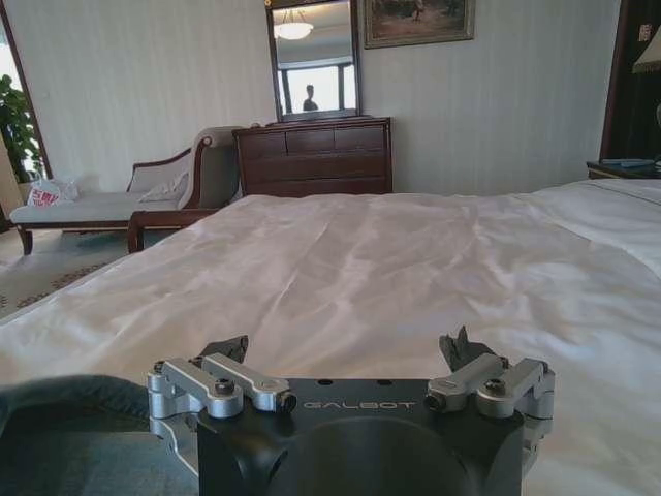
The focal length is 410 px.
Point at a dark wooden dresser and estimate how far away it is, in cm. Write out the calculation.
Pixel: (313, 157)
Endpoints: (240, 160), (390, 154)
Span in pixels = sqrt((390 - 240)^2 + (160 - 154)^2) = 150 px
True span ≈ 112.6 cm
Distance from the camera = focal length * true span / span in pixels = 410 * 112.6 / 150 = 307.8 cm
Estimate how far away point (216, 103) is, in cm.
341.9
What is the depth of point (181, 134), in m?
3.549
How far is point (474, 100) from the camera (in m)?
3.092
